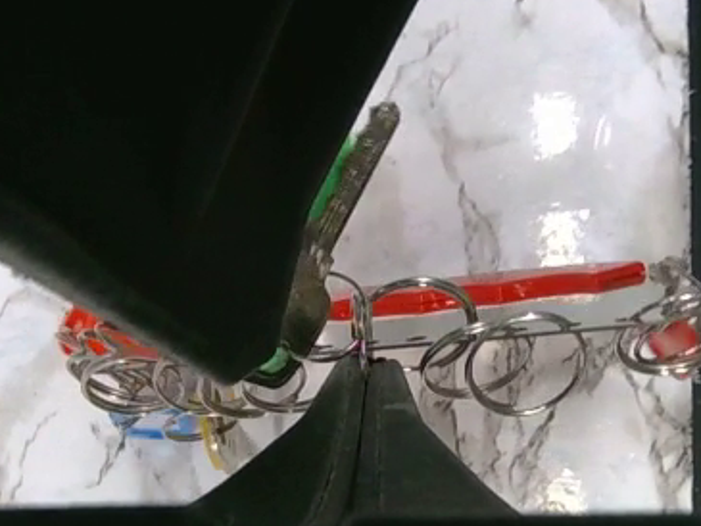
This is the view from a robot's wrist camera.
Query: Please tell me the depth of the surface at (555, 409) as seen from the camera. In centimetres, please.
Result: 24.8 cm, roughly.
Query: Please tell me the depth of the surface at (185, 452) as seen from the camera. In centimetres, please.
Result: 24.9 cm, roughly.
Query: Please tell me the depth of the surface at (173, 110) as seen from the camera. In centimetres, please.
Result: 7.3 cm, roughly.
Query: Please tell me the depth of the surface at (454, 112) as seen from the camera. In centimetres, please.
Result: 26.6 cm, roughly.
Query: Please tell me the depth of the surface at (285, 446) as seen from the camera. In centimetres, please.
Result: 9.9 cm, roughly.
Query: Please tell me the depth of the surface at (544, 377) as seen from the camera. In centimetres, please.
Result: 25.0 cm, roughly.
